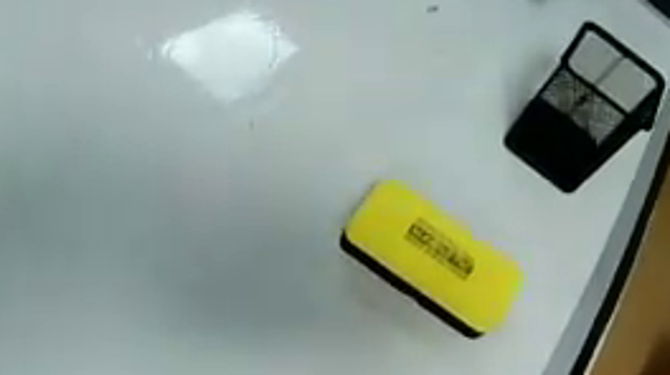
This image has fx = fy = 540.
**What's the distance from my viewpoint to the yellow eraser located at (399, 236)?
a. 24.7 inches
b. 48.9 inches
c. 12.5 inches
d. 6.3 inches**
c.

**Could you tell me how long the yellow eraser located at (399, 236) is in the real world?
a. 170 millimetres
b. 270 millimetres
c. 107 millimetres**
c.

